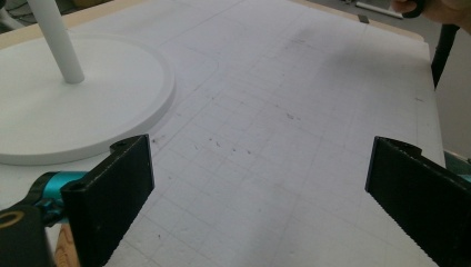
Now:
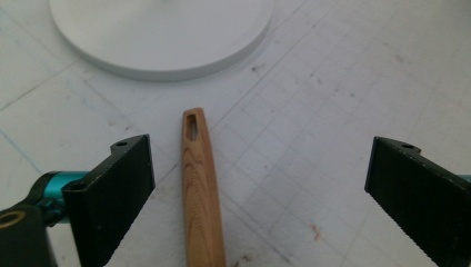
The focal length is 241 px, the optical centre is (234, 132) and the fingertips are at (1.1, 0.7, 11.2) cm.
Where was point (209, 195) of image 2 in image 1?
out of view
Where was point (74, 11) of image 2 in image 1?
out of view
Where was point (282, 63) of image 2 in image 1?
[182, 133]
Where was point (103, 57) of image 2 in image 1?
out of view
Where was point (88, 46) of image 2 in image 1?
out of view
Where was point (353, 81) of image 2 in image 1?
[249, 140]
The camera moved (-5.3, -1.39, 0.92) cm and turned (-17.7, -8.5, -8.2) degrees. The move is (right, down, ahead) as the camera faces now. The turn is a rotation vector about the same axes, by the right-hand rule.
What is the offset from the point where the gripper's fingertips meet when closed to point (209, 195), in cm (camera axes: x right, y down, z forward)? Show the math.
Same point in image 1: out of view, so can't triangulate
Depth by eye: about 14.0 cm
Right of the camera = (x - centre x) * depth / focal length = (209 - 234) * 14.0 / 241 = -1.5 cm
Down from the camera = (y - centre y) * depth / focal length = (195 - 132) * 14.0 / 241 = 3.7 cm
From the fingertips = (right, down, depth) - fingertips = (-1.5, 3.7, 14.0) - (1.1, 0.7, 11.2) = (-2.6, 3.0, 2.8) cm
Is that point where the fingertips would close? no
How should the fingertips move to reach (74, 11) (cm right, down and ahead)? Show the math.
Same point in image 1: out of view, so can't triangulate
Depth by eye: about 20.3 cm
Right of the camera: about -13.6 cm
Down from the camera: about -10.3 cm
From the fingertips = (right, down, depth) - fingertips = (-13.6, -10.3, 20.3) - (1.1, 0.7, 11.2) = (-14.7, -11.0, 9.1) cm
Is that point where the fingertips would close? no
